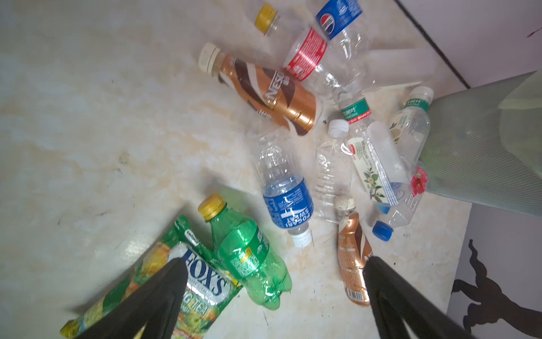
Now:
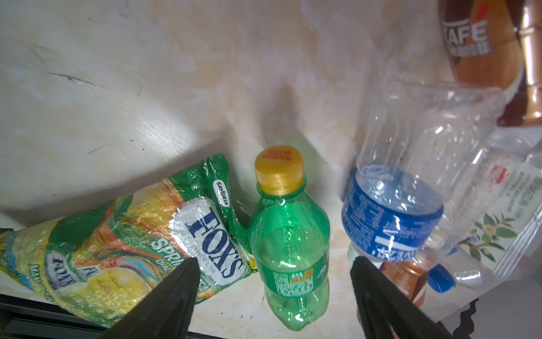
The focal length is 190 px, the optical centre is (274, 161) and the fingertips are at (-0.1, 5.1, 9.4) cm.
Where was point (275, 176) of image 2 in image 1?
[206, 208]
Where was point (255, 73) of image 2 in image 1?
[185, 170]
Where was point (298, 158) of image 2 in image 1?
[216, 195]
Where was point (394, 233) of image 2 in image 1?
[289, 206]
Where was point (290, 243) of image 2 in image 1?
[230, 238]
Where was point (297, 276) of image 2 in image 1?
[242, 255]
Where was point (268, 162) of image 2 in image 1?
[202, 204]
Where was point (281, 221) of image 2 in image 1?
[221, 229]
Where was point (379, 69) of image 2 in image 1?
[245, 139]
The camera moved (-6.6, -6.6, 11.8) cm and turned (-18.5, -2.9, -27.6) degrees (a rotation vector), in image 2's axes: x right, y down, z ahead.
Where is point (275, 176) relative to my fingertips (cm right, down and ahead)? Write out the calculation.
Match in image 1: (206, 208)
Lens distortion: small
With the camera's turn undone = (206, 208) rotated by (18.5, 2.9, 27.6) degrees = (217, 114)
Shift in y = 114 - 176 = -62 px
Pixels from centre = 114 - 161 = -47 px
Depth = (focal length * move down - pixels from centre * move ahead) / shift = (190 * (-6.6) - (-47) * 11.8) / (-62) = (-1254 - (-554.6)) / (-62) = -699.4 / (-62) = 11.3 cm
Right of the camera = (x - centre x) * depth / focal length = (275 - 274) * 11.3 / 190 = 0.1 cm
Down from the camera = (y - centre y) * depth / focal length = (176 - 161) * 11.3 / 190 = 0.9 cm
From the fingertips = (right, down, depth) - fingertips = (0.1, 0.9, 11.3) - (-0.1, 5.1, 9.4) = (0.2, -4.2, 1.9) cm
Is that point where the fingertips would close? no
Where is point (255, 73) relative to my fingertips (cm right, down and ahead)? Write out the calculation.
Match in image 1: (185, 170)
Lens distortion: small
With the camera's turn undone = (185, 170) rotated by (18.5, 2.9, 27.6) degrees = (211, 67)
Shift in x = 211 - 255 = -44 px
Pixels from centre = 211 - 274 = -63 px
Depth = (focal length * move right - pixels from centre * move ahead) / shift = (190 * (-6.6) - (-63) * 11.8) / (-44) = (-1254 - (-743.4)) / (-44) = -510.6 / (-44) = 11.6 cm
Right of the camera: about -1.1 cm
Down from the camera: about -5.0 cm
From the fingertips = (right, down, depth) - fingertips = (-1.1, -5.0, 11.6) - (-0.1, 5.1, 9.4) = (-1.0, -10.1, 2.2) cm
Is that point where the fingertips would close? no
